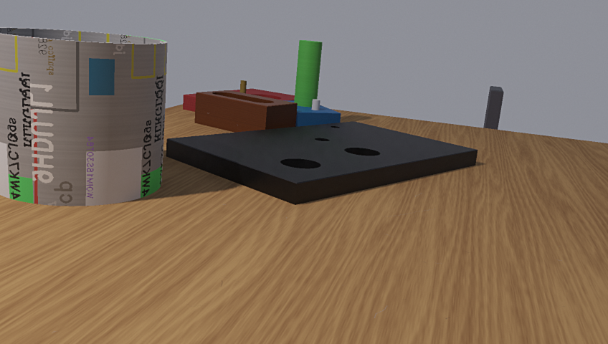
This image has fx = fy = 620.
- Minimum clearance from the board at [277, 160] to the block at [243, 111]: 1.7 cm
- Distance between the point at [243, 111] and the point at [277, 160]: 14.7 cm
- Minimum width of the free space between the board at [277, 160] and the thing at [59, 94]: 3.3 cm
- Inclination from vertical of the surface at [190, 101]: 0°
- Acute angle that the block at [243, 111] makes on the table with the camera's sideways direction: 36°
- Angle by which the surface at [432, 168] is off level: 90°
